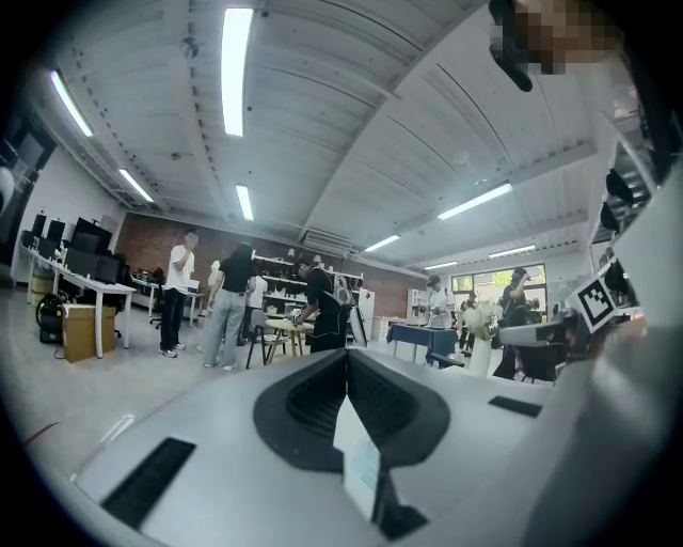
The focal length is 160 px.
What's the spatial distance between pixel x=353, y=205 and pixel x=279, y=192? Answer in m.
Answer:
Roughly 1.44 metres in a straight line.
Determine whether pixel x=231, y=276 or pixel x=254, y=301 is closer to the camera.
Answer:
Pretty sure it's pixel x=231, y=276.
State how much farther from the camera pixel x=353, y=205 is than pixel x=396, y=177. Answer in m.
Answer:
I'd say 0.83 metres.
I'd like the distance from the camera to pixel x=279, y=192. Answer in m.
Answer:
2.71 metres, roughly.
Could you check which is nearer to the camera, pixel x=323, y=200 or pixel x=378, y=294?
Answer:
It looks like pixel x=323, y=200 is nearer.
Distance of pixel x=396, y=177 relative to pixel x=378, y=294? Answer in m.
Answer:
Around 3.72 metres.
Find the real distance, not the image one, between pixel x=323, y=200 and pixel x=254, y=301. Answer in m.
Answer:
~2.37 metres
